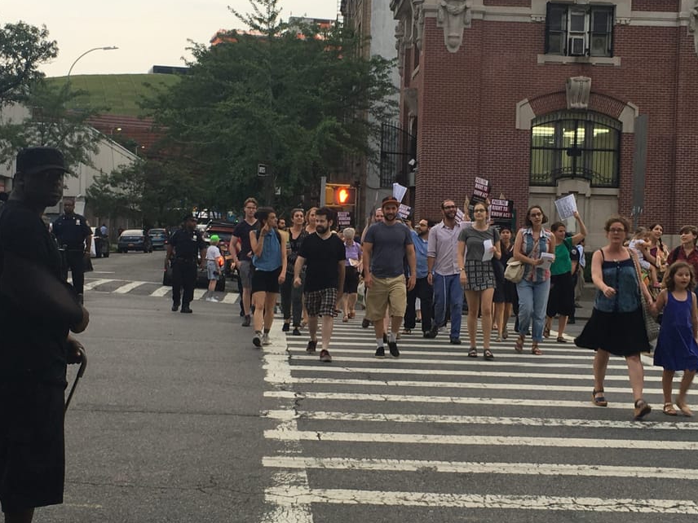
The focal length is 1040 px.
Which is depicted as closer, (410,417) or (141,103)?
(410,417)

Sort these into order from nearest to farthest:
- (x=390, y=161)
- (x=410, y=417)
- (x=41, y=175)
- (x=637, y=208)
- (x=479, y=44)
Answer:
(x=41, y=175)
(x=410, y=417)
(x=637, y=208)
(x=479, y=44)
(x=390, y=161)

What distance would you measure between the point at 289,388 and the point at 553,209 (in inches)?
851

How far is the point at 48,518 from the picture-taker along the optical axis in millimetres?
5486

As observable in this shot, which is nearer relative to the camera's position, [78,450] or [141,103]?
[78,450]

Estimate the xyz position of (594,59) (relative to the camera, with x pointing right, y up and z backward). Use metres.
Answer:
(7.06, 5.81, -30.04)

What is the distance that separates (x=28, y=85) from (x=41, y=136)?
14496mm

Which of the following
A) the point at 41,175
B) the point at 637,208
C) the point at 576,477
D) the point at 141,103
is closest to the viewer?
the point at 41,175

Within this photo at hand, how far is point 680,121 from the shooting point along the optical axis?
30.2 metres

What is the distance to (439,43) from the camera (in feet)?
98.3

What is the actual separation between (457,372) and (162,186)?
140 feet

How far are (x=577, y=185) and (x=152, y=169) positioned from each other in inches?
1418

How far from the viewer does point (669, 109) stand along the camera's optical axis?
30.4m

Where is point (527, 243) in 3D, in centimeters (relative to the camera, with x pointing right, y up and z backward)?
(232, 23, -1352)

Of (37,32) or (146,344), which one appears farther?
(37,32)

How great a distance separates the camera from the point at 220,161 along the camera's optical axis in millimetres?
37399

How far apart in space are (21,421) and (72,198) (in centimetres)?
1462

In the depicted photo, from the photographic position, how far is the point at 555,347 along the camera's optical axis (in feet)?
49.1

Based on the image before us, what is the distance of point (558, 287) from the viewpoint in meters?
15.7

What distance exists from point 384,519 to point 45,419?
6.71 ft

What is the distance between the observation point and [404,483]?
253 inches

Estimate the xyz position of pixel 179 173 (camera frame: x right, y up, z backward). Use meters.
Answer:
(-7.89, 4.09, -48.65)

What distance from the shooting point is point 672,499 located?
621cm
